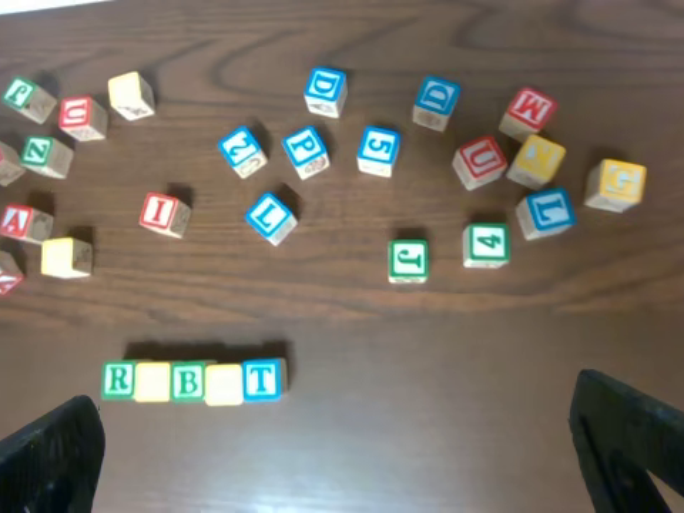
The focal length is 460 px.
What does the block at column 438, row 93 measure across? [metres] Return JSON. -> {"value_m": 0.031}
